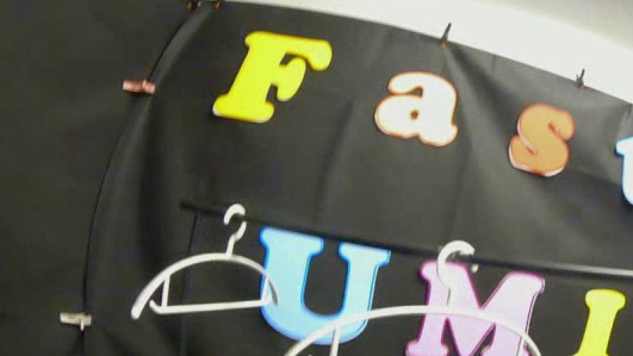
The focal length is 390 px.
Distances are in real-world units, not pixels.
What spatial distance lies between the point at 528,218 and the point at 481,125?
0.955 ft

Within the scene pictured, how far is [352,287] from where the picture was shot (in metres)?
0.836

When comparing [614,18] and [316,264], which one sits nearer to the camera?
[316,264]

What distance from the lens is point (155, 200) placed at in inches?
35.46

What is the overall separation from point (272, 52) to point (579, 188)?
2.942 ft

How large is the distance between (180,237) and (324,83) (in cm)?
54.2

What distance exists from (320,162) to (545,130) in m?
0.574

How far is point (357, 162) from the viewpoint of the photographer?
88.6cm

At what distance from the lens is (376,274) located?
33.16 inches

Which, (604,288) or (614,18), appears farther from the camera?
(614,18)

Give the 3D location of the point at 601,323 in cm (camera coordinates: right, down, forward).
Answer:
(68.3, 42.4, 68.9)

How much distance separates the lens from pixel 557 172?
2.637 ft

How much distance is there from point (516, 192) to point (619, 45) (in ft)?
3.620

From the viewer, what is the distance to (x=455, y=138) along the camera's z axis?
88.0 centimetres

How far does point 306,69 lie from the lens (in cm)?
95.7

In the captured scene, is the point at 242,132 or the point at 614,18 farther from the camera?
the point at 614,18

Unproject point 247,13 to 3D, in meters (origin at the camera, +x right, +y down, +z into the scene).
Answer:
(-0.245, -0.532, 1.028)

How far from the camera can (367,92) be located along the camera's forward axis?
92.3 cm

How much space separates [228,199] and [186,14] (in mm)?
697

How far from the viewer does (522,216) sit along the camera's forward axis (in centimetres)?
80.0

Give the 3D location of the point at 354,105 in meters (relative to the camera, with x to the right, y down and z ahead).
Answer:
(0.085, -0.200, 0.917)
